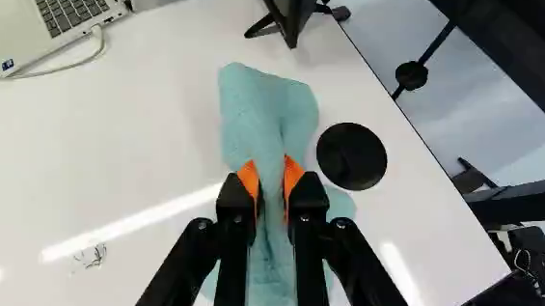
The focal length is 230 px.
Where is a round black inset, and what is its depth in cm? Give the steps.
Pixel: (351, 154)
Edges: (325, 130), (377, 182)
Apparent size = √((377 − 325)² + (182 − 130)²) = 74 px
Actual size ≈ 8.9 cm
Depth = focal length × actual size ÷ apparent size = 230 × 8.9 ÷ 74 = 27.7 cm
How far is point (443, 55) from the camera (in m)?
1.325
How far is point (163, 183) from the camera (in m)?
0.285
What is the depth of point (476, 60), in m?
1.309
